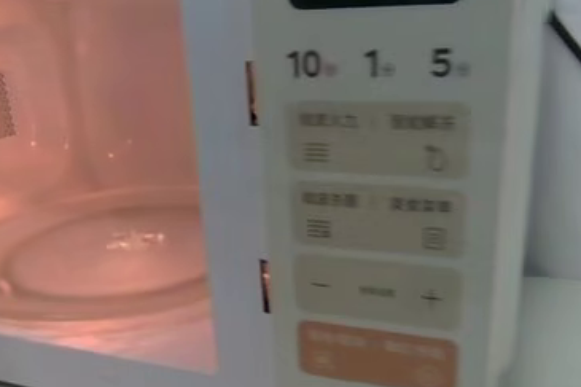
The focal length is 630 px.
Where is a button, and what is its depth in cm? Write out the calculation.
Pixel: (408, 295)
Edges: (296, 284), (461, 300)
Apparent size = √((461 - 296)² + (300 - 284)²) = 166 px
Physical size ≈ 5.7 cm
Distance = focal length × physical size / apparent size = 630 × 5.7 / 166 = 21.6 cm
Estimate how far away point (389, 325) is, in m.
0.218
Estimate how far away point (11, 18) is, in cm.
49.9
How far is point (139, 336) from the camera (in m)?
0.329
